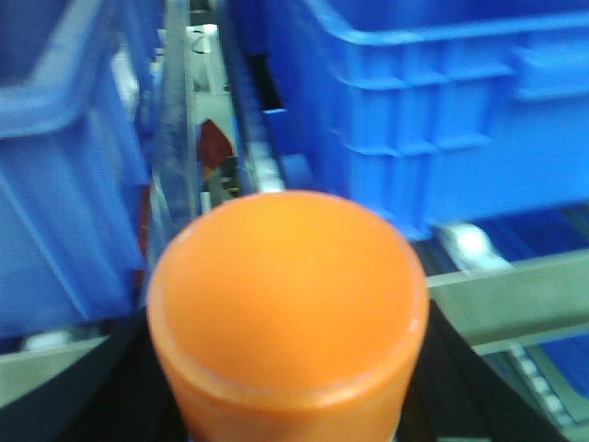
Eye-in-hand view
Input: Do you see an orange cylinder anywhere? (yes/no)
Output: Yes
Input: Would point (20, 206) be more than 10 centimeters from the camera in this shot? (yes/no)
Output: Yes
